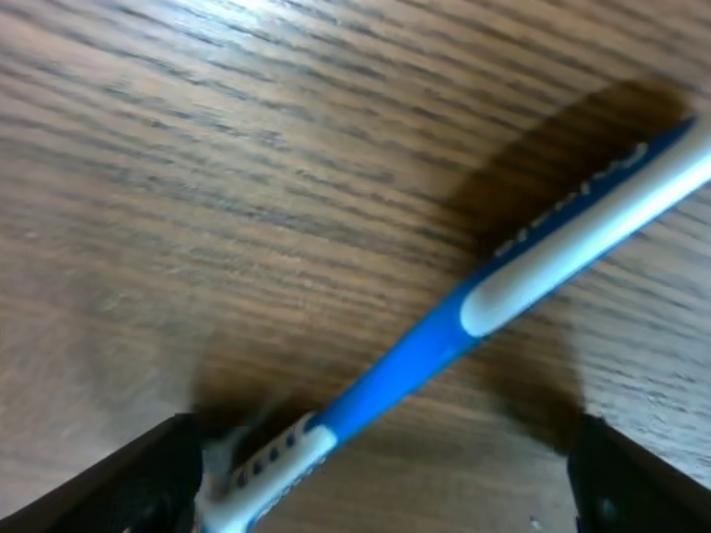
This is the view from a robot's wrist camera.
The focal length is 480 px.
<question>Report the depth value at the spot at pixel 256,240. [mm] A rough figure will do. Leave out the unit.</question>
<answer>84</answer>
<question>Report the depth value at the spot at pixel 670,446. [mm] A rough figure will do. Leave out the unit.</question>
<answer>94</answer>
<question>Report the depth value at the spot at pixel 215,42. [mm] A rough figure will do. Leave out the unit.</question>
<answer>72</answer>
<question>Report the depth value at the spot at pixel 299,102. [mm] A rough figure will do. Leave out the unit.</question>
<answer>74</answer>
<question>Report the depth value at the spot at pixel 271,270. [mm] A rough figure will do. Leave out the unit.</question>
<answer>86</answer>
